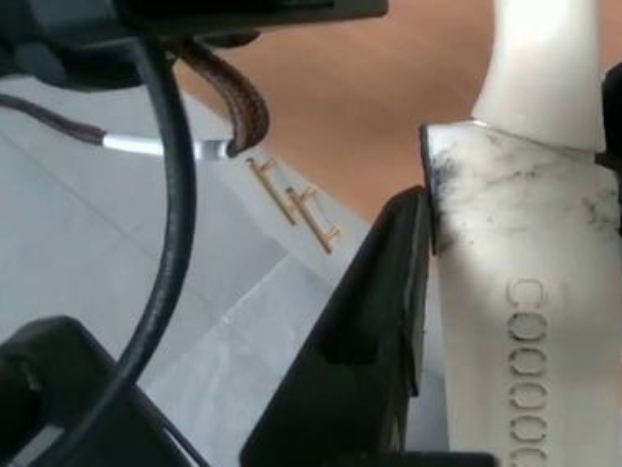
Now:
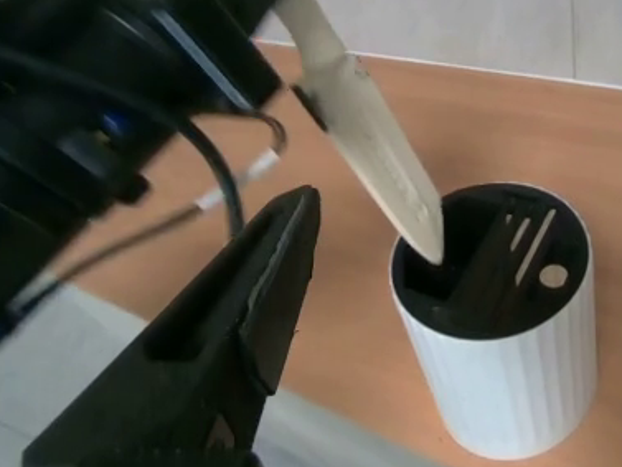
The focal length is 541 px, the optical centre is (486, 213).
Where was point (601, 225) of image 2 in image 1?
out of view
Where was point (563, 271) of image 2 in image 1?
out of view
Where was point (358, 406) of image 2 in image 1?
hidden
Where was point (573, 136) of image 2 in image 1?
out of view
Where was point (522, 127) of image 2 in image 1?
out of view
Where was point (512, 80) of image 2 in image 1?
out of view
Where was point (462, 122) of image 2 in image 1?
out of view
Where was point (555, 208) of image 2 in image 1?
out of view
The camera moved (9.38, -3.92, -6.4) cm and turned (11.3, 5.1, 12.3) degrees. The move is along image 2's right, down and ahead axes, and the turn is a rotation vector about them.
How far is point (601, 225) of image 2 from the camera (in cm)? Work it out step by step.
Same point in image 1: out of view, so can't triangulate
Depth ≈ 66.3 cm
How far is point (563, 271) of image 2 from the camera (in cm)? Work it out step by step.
Same point in image 1: out of view, so can't triangulate
Depth ≈ 38.1 cm
